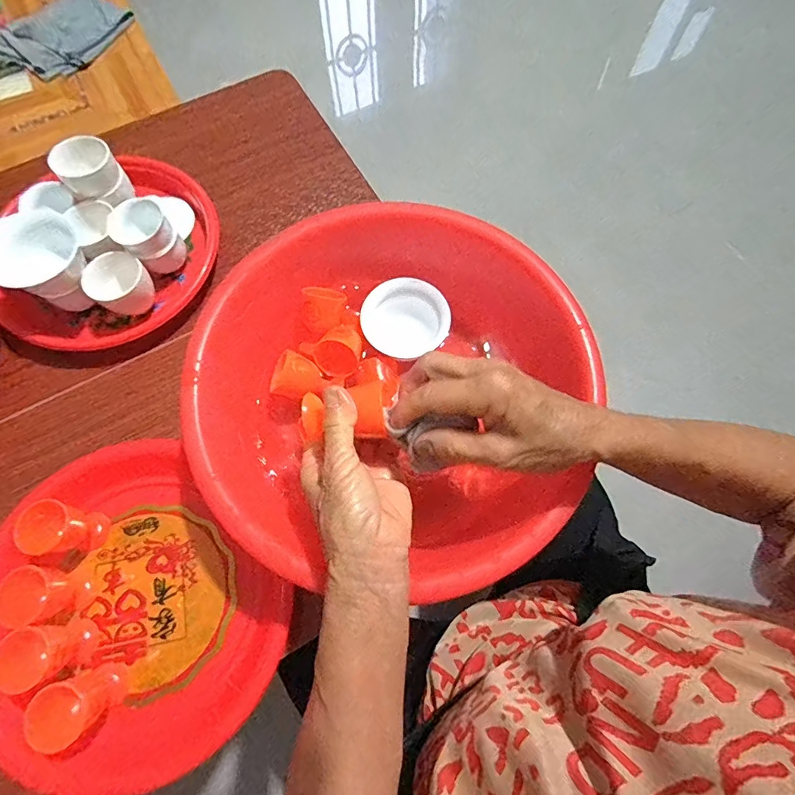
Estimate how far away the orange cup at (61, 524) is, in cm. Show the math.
Edge pixels: (12, 530), (109, 520)
Physical span ≈ 8.2 cm
Apparent span = √((109 - 12)² + (530 - 520)²) = 98 px
Focal length ≈ 440 px
Distance from the camera = focal length × physical span / apparent span = 440 × 8.2 / 98 = 36.8 cm
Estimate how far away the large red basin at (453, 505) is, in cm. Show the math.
Edge pixels: (181, 402), (605, 402)
Physical span ≈ 37.4 cm
Apparent span = 605 - 181 = 424 px
Distance from the camera = focal length × physical span / apparent span = 440 × 37.4 / 424 = 38.8 cm
